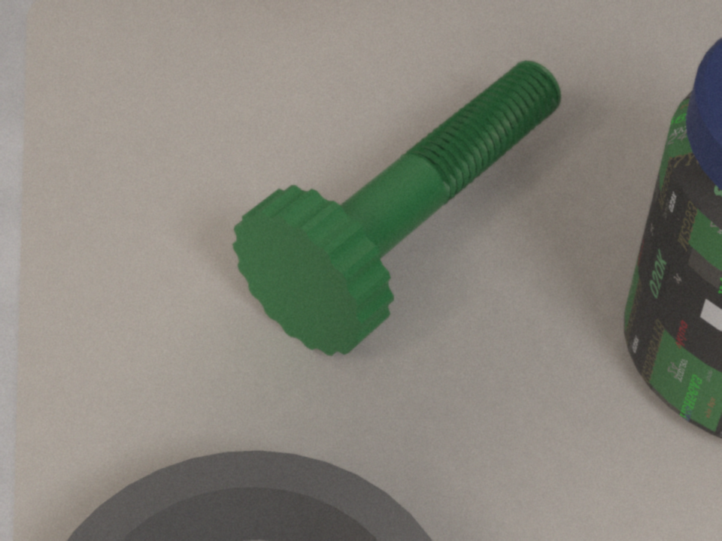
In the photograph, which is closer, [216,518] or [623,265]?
[216,518]

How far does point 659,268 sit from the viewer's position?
367 millimetres

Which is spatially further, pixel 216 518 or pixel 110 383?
pixel 110 383

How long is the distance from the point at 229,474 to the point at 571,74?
0.22 metres

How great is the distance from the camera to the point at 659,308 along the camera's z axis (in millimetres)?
373

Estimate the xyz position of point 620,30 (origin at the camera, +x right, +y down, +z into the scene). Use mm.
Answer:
(94, -87, 510)

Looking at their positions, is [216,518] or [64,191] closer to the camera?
[216,518]

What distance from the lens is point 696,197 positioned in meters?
0.34

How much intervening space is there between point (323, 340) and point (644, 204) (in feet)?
0.40

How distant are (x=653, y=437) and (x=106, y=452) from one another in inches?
5.85

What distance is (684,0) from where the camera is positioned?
52.4cm

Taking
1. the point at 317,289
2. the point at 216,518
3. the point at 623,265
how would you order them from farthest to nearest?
the point at 623,265
the point at 317,289
the point at 216,518

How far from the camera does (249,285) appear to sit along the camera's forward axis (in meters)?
0.41

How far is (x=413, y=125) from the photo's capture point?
472 millimetres

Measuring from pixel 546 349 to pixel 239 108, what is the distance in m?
0.14

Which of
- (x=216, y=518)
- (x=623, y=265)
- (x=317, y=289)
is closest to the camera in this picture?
(x=216, y=518)

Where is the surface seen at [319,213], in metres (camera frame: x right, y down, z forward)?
(-0.011, -0.015, 0.375)

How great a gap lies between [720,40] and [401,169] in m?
0.10

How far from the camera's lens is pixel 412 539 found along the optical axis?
335 millimetres

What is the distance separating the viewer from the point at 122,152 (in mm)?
460

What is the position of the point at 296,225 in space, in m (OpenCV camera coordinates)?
(-0.017, -0.012, 0.374)

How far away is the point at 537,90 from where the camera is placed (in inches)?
17.29

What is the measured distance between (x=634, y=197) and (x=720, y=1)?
0.12 meters
